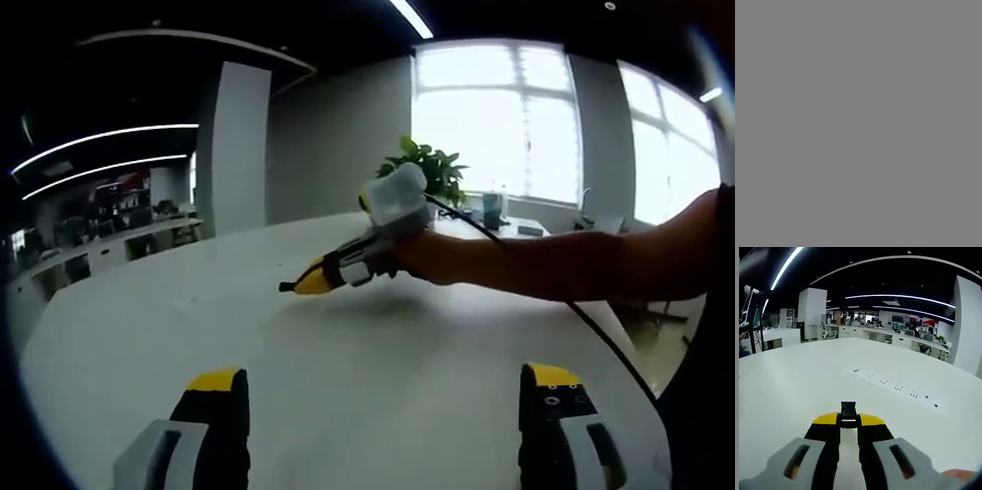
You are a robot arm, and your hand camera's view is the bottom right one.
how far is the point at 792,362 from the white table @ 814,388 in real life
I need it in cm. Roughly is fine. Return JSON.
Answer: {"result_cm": 19}
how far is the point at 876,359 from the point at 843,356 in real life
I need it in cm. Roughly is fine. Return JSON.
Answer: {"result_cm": 13}
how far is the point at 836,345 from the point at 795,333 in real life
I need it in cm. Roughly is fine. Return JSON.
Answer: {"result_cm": 160}
